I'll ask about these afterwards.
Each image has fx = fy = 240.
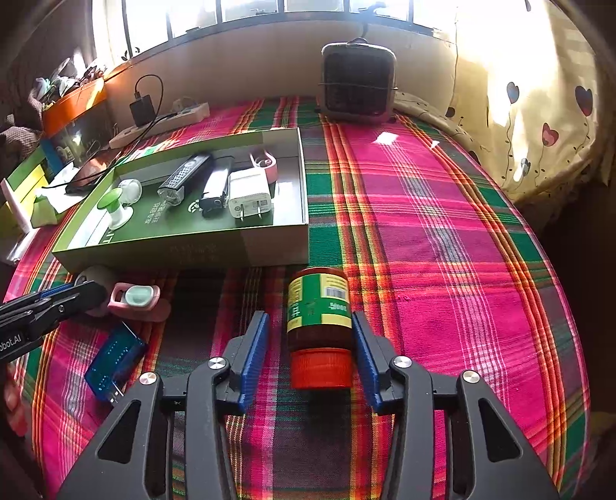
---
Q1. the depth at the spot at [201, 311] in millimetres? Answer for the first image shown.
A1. Around 135 mm

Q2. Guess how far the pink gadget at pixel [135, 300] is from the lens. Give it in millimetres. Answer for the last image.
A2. Around 114 mm

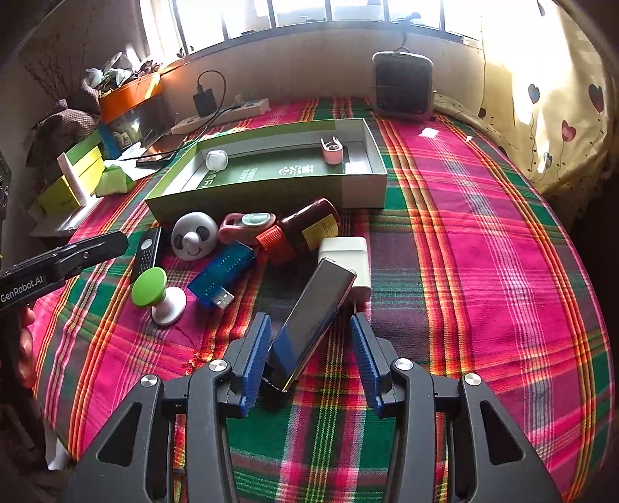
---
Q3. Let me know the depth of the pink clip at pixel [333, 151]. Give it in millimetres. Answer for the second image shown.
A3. Around 245 mm

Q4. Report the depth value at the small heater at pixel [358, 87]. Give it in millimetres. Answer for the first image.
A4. Around 275 mm

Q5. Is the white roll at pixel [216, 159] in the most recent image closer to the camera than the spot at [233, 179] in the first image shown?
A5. No

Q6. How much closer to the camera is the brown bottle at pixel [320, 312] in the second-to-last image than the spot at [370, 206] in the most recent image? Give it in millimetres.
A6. 102 mm

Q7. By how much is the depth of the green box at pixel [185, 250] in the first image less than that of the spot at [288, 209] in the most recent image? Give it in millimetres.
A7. 75 mm

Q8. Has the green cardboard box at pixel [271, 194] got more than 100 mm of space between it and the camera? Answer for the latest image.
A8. Yes

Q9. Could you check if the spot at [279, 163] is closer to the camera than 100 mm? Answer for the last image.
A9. No

